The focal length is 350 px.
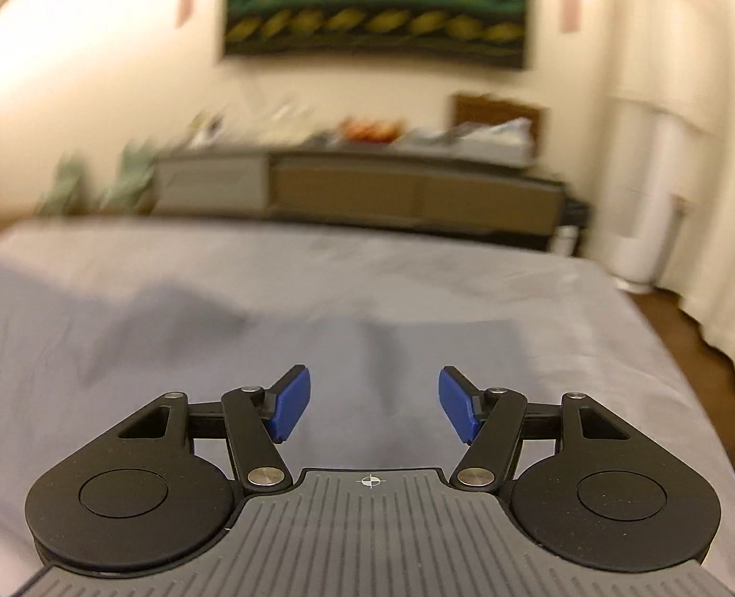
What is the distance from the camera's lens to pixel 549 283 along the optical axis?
15.65 inches

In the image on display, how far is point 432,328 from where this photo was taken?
31.7 centimetres

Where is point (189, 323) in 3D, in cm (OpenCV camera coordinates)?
(-16.3, 2.3, 29.5)

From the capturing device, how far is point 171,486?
0.051m

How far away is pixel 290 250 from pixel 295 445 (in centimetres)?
27.4

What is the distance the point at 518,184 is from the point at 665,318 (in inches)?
36.45

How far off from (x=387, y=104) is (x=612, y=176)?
41.91 inches

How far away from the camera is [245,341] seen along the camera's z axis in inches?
11.24

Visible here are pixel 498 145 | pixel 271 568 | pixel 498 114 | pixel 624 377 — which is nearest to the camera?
pixel 271 568

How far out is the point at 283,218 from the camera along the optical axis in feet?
4.672

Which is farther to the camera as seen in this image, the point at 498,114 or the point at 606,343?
the point at 498,114

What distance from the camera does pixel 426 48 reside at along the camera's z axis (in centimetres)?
120.4

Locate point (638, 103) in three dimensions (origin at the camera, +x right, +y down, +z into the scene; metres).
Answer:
(1.102, -0.801, 0.959)

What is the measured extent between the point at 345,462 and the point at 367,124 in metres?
1.410

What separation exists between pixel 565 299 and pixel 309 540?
0.404 meters

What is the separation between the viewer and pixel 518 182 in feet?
3.914

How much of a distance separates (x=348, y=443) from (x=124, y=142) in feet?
7.378

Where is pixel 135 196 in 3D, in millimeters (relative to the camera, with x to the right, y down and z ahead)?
(-1225, -535, 1518)

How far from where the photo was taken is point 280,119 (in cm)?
130.6

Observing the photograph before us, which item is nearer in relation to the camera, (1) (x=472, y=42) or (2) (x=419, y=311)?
(2) (x=419, y=311)

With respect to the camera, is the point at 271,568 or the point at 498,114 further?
the point at 498,114

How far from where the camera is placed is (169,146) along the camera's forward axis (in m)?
1.388

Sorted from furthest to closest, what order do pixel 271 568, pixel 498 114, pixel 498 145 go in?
pixel 498 114 > pixel 498 145 > pixel 271 568
